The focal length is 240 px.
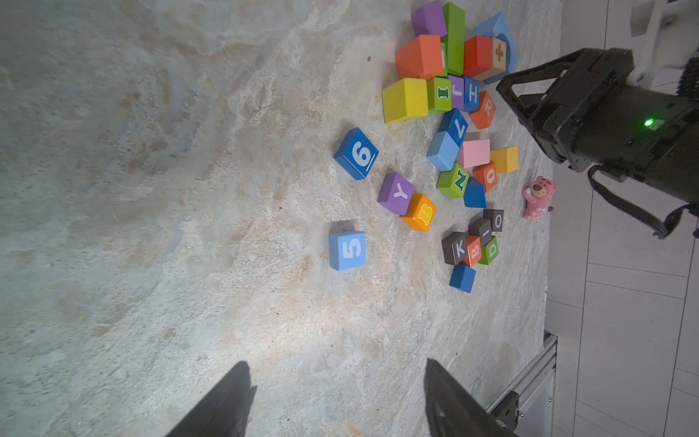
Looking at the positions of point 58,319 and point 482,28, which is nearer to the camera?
point 58,319

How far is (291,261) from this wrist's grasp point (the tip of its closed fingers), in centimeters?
11.5

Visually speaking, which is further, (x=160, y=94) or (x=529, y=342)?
(x=529, y=342)

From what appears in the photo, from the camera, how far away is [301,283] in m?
0.206

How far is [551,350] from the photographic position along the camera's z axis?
572 millimetres

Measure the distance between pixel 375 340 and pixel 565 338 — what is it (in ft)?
1.968

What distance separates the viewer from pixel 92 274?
0.445ft

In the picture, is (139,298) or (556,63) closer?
(139,298)

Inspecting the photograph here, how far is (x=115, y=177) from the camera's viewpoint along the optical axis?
137 mm

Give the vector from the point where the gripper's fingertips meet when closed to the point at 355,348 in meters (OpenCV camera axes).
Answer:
(0.016, 0.062, 0.152)

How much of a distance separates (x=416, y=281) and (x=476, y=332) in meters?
0.177

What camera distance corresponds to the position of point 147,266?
0.488ft

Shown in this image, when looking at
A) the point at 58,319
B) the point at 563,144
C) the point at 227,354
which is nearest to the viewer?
the point at 58,319

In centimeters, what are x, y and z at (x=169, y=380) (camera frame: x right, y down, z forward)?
(-11.2, 9.3, 16.1)

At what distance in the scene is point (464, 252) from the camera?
310mm

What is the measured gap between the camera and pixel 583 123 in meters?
0.230

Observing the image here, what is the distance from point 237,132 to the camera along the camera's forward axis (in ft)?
0.552

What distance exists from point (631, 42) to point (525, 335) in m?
0.514

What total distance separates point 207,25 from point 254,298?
0.173m

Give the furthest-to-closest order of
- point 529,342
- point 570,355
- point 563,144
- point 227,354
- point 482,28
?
point 570,355 > point 529,342 > point 482,28 > point 563,144 > point 227,354

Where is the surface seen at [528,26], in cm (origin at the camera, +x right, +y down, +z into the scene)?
(28.7, -29.0, 37.2)

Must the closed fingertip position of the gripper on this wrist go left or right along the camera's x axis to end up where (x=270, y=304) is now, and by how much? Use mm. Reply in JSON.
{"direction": "left", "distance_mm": 55}

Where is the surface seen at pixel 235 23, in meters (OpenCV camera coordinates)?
(-0.069, -0.128, 0.161)

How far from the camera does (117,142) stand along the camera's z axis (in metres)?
0.136

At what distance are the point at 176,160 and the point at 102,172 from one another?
36 mm

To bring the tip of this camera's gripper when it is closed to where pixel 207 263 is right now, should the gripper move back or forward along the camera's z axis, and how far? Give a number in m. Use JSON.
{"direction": "forward", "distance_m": 0.071}

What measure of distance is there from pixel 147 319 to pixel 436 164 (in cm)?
28.9
